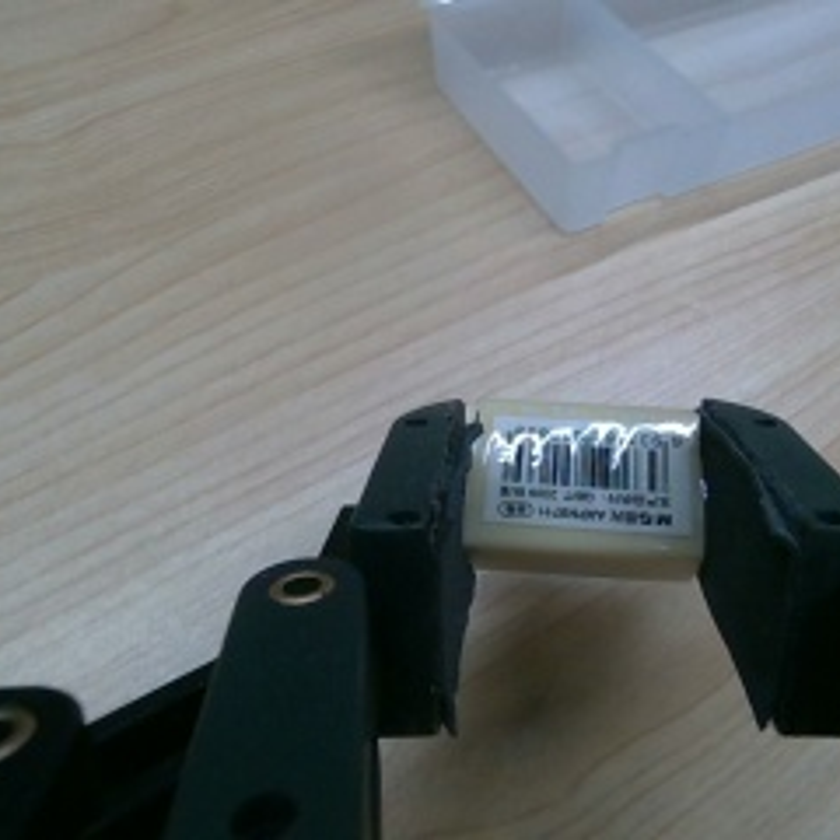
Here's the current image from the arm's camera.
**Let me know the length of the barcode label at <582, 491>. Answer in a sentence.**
I'd guess 25 mm.

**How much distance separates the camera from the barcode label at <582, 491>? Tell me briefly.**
Maybe 88 mm.

